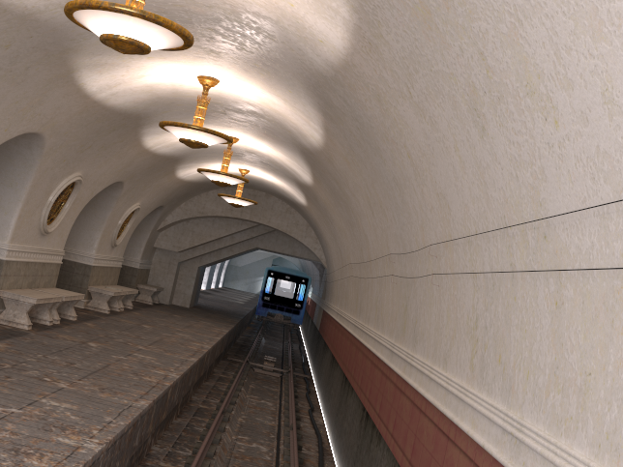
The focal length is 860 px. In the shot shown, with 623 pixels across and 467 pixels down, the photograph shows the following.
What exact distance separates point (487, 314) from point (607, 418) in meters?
2.02

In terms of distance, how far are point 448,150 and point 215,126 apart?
9.79m

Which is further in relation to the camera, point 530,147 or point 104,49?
point 104,49

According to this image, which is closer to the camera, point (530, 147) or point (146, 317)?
point (530, 147)

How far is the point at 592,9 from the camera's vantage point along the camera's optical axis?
296 centimetres

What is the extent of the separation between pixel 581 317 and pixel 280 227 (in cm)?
2203

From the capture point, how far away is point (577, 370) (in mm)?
3692

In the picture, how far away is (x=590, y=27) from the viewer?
9.96ft

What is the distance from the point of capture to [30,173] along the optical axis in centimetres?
1264

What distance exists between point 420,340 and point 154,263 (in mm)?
20204

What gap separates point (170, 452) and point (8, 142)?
16.6 ft

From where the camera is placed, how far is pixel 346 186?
39.9 ft

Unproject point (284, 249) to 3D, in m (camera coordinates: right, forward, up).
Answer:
(-0.88, 28.03, -0.53)

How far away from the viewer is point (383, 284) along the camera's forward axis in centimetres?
1096

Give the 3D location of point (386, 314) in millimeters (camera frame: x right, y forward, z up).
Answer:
(892, 10464, -973)

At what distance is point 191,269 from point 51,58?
61.6 ft

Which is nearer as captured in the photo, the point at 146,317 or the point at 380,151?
the point at 380,151

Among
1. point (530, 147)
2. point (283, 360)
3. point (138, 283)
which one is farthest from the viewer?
point (283, 360)

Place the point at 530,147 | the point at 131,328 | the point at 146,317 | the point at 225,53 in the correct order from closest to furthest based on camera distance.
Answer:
the point at 530,147 → the point at 225,53 → the point at 131,328 → the point at 146,317

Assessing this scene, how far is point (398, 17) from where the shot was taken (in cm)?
518

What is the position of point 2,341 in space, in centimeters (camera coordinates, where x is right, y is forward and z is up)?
(-411, 1117, -145)

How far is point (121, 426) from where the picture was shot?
779cm

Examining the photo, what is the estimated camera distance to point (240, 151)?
17778 millimetres
